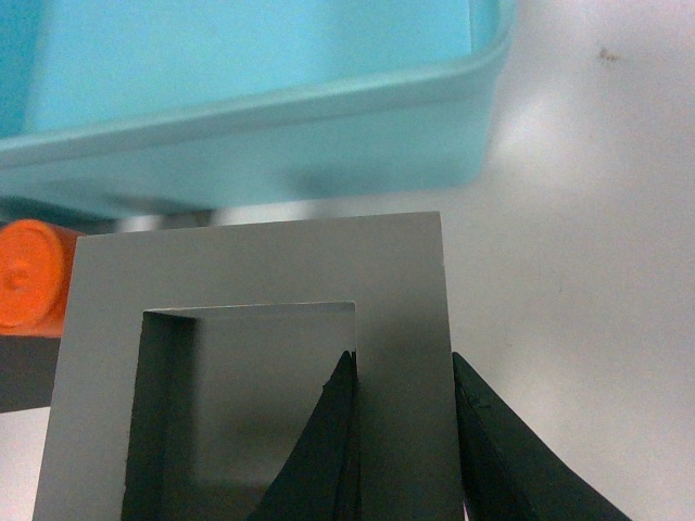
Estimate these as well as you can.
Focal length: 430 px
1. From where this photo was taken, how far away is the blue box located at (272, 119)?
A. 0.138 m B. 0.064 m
A.
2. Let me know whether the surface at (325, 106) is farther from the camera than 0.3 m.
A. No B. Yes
A.
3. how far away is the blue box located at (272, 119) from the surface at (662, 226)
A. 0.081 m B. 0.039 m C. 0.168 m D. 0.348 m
C.
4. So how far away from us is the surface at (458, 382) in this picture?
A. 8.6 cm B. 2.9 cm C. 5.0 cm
A.
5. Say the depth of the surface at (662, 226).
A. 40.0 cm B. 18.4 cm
B.
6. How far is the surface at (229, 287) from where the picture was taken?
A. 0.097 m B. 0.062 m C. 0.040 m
A.
